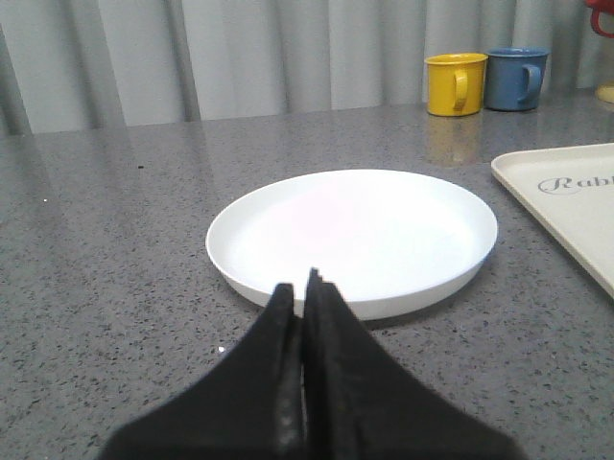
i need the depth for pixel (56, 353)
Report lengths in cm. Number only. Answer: 24.5
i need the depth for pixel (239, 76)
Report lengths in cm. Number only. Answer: 69.2
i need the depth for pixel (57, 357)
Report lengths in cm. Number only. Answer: 24.1
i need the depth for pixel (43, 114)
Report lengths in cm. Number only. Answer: 71.9
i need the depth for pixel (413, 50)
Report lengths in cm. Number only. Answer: 69.0
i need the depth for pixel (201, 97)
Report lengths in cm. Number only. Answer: 70.5
